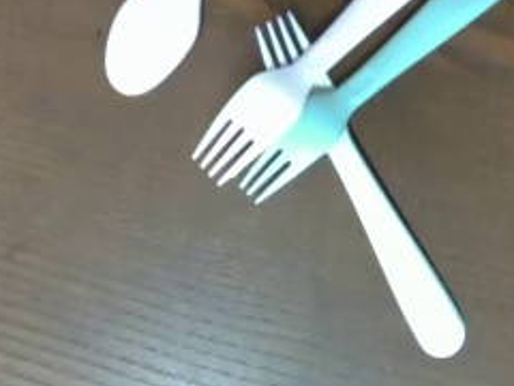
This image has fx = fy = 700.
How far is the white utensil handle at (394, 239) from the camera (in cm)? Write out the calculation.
Physical size ≈ 10.7 cm
Edge pixels: (343, 136), (452, 355)
Apparent size = sqrt((452 - 343)^2 + (355 - 136)^2) = 245 px
Depth = focal length * physical size / apparent size = 700 * 10.7 / 245 = 30.6 cm
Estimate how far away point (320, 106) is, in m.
0.289
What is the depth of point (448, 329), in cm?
30.6
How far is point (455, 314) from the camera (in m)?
0.306
